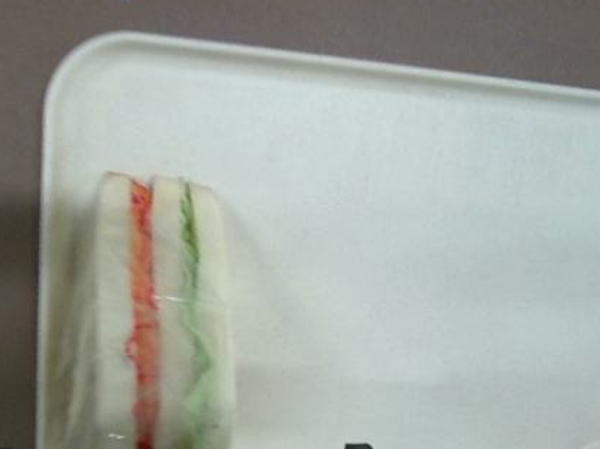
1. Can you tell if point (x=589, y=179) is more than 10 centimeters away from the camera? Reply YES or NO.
YES.
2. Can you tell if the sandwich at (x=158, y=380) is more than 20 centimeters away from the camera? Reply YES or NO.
NO.
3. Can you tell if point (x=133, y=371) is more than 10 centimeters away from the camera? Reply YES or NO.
YES.
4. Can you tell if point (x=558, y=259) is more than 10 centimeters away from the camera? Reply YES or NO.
YES.
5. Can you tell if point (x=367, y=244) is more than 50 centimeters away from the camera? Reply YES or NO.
NO.
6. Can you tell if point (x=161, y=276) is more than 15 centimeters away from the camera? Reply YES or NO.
YES.
